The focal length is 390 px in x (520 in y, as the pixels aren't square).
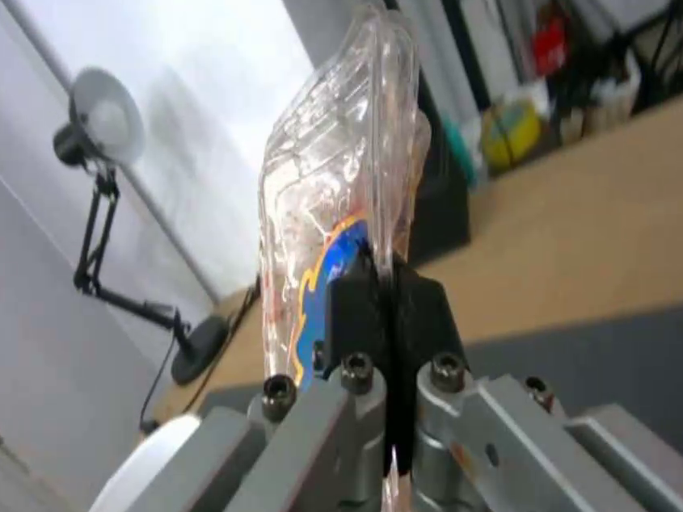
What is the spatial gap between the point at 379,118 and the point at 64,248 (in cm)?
126.7

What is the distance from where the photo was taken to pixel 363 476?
0.090m

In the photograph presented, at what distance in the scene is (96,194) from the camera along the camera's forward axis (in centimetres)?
73.7

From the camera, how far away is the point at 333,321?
11.0 cm

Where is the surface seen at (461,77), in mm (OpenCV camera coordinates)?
(391, -441, 1297)

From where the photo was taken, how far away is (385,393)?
0.297ft

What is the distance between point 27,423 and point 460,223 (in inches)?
42.52

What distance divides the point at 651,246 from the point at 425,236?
0.260 m

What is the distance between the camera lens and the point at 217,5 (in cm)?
65.6

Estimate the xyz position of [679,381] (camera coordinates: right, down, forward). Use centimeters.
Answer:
(26.2, 7.3, 30.0)

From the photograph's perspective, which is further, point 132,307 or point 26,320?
point 26,320

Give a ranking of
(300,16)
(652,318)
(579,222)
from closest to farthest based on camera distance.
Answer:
1. (652,318)
2. (579,222)
3. (300,16)

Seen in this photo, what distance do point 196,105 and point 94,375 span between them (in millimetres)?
726

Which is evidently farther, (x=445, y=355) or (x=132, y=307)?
(x=132, y=307)

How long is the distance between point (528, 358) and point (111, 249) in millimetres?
1041

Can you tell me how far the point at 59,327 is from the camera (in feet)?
3.546

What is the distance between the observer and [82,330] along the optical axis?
1.130 m

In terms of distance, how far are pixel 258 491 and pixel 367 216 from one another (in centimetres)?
9.1

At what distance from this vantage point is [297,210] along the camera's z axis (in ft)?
0.539

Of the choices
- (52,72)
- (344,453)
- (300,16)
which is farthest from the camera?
(52,72)

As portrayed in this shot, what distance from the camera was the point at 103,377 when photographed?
113.7 cm

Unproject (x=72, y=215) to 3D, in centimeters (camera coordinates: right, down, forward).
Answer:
(-70.7, -8.0, 102.8)

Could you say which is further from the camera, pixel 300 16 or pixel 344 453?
pixel 300 16
